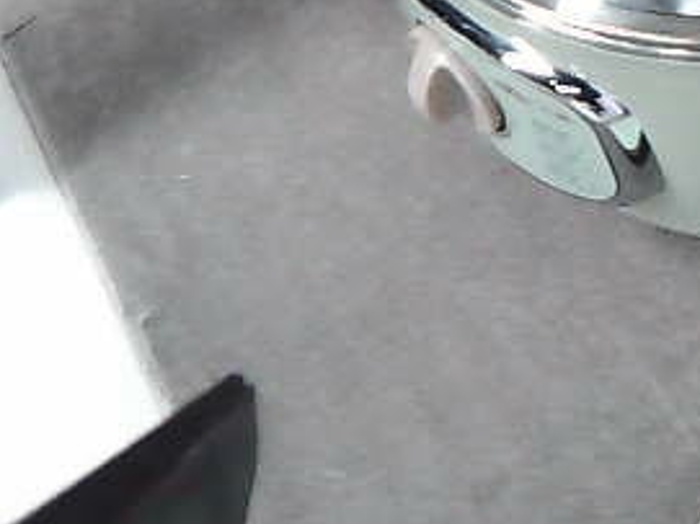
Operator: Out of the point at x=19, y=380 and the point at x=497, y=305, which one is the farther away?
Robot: point at x=19, y=380
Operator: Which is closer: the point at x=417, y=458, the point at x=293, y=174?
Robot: point at x=417, y=458
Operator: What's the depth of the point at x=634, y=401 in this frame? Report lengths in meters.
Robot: 0.371
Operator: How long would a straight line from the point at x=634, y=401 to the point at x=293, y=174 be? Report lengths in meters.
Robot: 0.159
